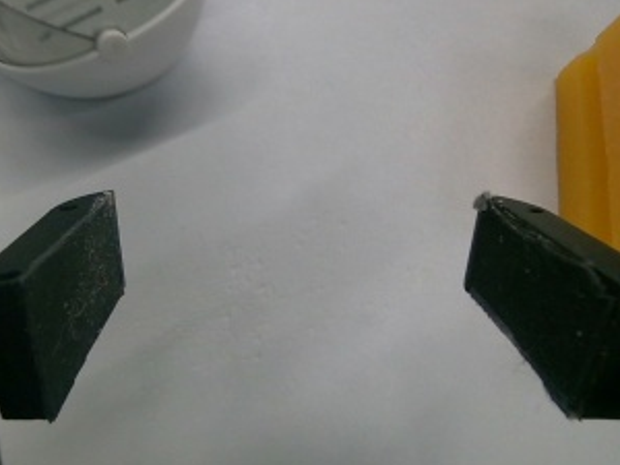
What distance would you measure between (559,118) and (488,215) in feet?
0.514

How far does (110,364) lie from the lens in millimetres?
143

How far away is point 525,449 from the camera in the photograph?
161 mm

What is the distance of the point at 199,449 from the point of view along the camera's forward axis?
0.139 meters

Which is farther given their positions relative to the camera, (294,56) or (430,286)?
(294,56)

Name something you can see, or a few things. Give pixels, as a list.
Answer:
- dish (77, 34)

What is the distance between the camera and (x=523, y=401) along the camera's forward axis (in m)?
0.168

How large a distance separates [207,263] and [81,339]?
0.083 metres

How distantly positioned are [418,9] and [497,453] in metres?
0.207

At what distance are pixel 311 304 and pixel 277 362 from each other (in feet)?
0.079

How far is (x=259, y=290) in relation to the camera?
163 millimetres

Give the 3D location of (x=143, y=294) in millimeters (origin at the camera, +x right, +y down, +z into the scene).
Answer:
(-59, 22, 154)

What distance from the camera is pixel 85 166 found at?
0.552 ft

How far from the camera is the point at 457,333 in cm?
17.3

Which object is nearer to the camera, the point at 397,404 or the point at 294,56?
the point at 397,404

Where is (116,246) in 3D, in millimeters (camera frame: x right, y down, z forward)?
(-44, 3, 98)

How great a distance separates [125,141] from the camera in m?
0.176

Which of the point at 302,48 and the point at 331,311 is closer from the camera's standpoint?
the point at 331,311
